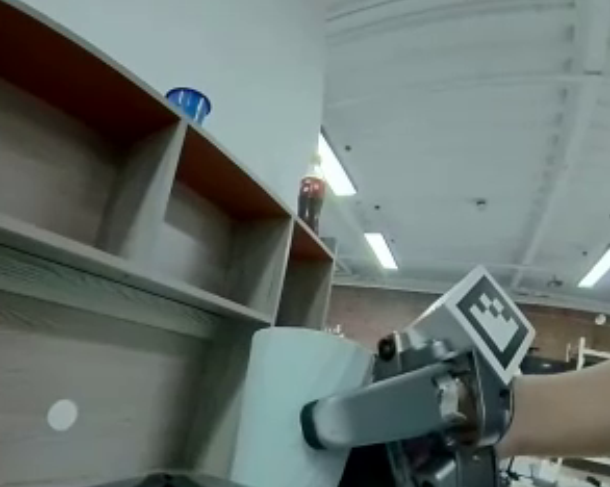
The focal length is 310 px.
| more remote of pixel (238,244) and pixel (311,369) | pixel (238,244) |
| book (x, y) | no book in view |
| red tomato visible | nope |
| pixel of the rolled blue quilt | rolled blue quilt not visible |
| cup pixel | (290,415) |
